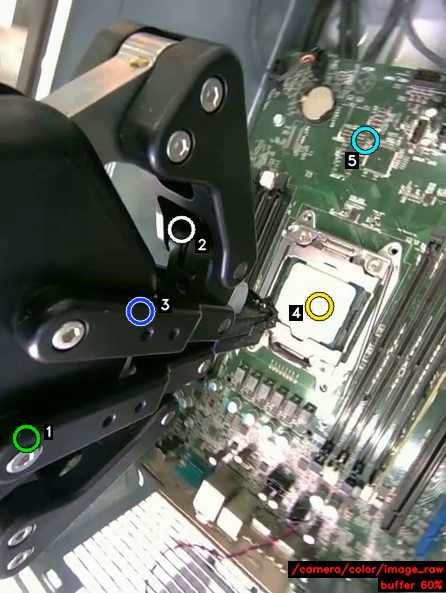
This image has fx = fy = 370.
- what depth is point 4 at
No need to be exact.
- About 9in from the camera.
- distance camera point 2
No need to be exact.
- 4in from the camera.
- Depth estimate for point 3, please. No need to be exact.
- 3in from the camera.
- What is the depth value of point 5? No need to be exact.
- It's about 9in away.
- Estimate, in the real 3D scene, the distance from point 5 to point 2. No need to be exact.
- It comes to 7in.
